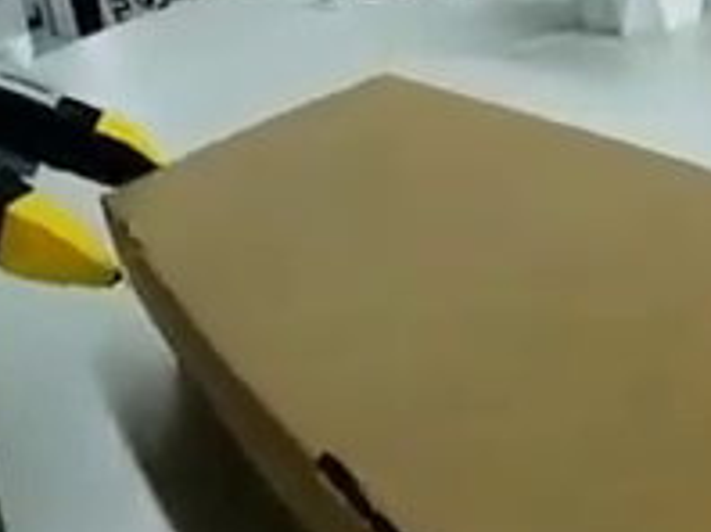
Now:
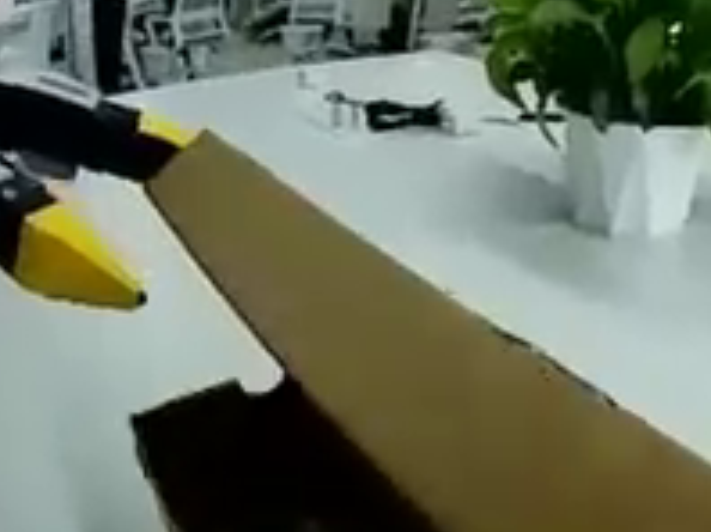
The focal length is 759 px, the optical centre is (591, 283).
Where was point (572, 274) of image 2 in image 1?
[590, 69]
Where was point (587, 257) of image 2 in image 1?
[602, 54]
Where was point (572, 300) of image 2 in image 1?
[594, 86]
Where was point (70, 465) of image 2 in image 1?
[70, 317]
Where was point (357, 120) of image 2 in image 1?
out of view
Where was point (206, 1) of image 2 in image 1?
out of view
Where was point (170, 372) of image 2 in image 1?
hidden
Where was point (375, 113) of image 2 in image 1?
out of view
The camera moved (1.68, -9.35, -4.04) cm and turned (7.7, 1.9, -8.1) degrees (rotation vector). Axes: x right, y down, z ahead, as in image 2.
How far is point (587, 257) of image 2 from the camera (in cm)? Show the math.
Same point in image 1: (602, 54)
Lens distortion: too large to triangulate
Depth ≈ 75.4 cm
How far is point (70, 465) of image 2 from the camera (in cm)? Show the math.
Same point in image 1: (70, 317)
Lens distortion: too large to triangulate
Depth ≈ 39.6 cm
